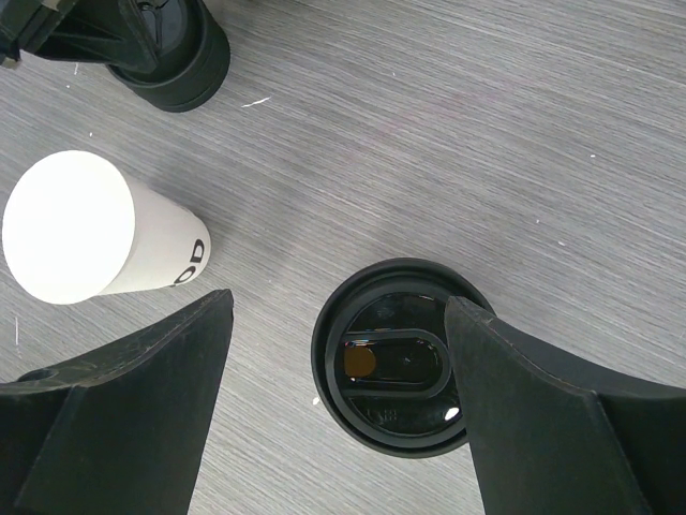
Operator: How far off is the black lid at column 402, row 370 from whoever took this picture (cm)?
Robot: Close to 17.7 cm.
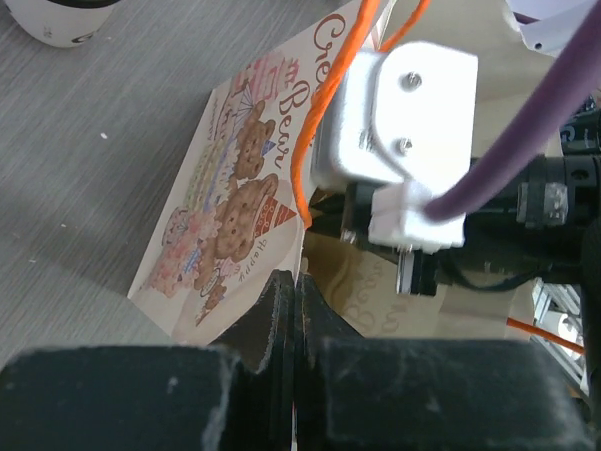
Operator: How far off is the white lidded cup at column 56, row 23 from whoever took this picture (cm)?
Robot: Close to 25.4 cm.
